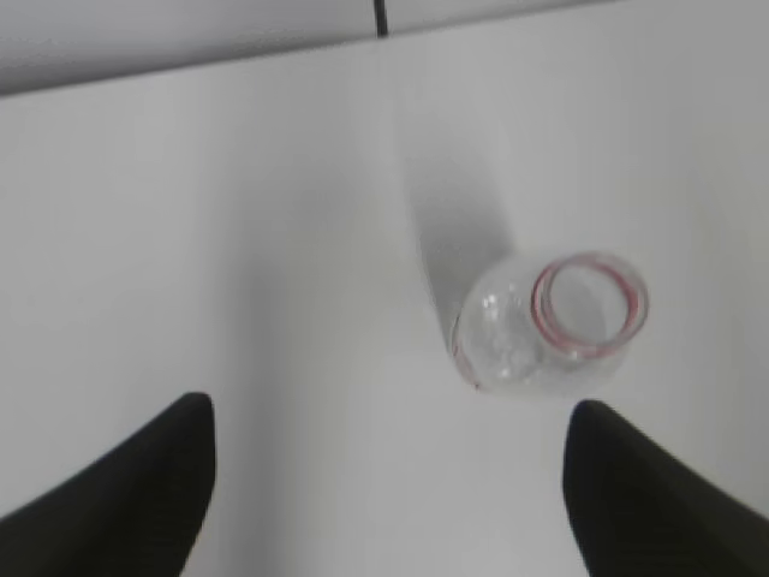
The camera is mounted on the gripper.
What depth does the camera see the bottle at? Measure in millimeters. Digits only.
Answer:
383
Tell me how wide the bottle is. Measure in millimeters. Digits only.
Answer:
119
